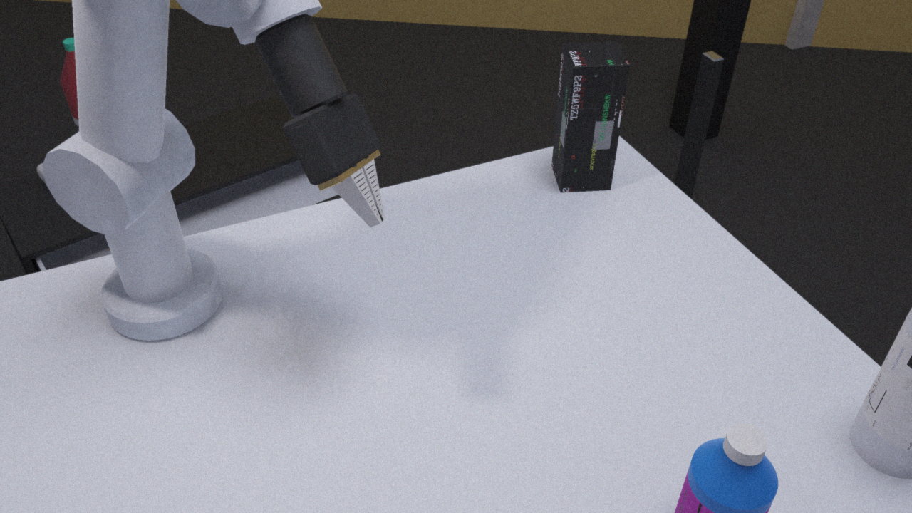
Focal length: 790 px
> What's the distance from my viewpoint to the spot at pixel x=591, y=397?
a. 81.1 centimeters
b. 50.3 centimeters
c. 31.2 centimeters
a.
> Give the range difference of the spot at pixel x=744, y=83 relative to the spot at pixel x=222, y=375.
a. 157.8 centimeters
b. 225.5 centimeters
b.
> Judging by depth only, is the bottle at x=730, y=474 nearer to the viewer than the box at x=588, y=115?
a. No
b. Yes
b.
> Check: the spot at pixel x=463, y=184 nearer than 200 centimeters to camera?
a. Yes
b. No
a.
